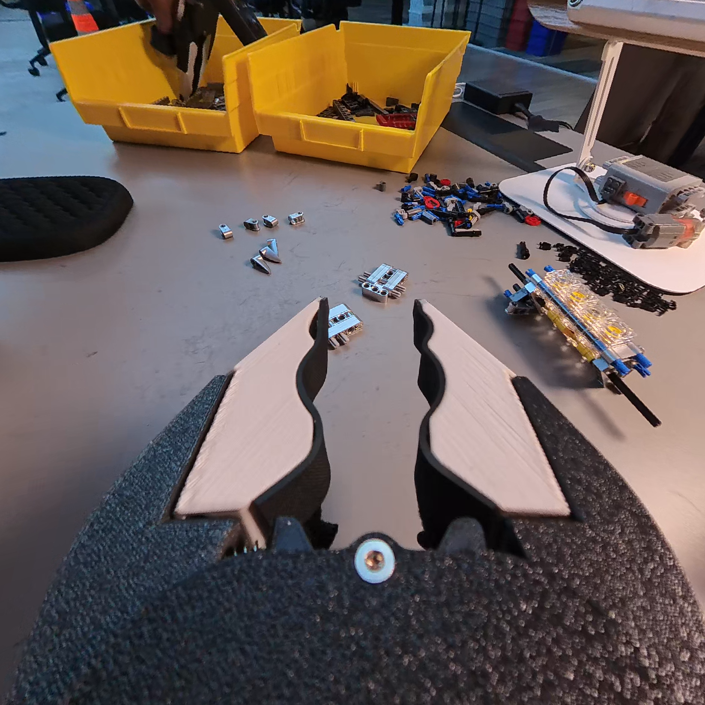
[request] What is the true 3D distance from the grey table near (119, 352) to the surface at (75, 328) in millimetres?
[reply] 47
[request] What is the true 3D distance from the surface at (35, 158) to the surface at (509, 126) in millimetres?
[reply] 659
[request] What is the true 3D distance from the surface at (126, 398) to the surface at (318, 34) in millimetres?
[reply] 564
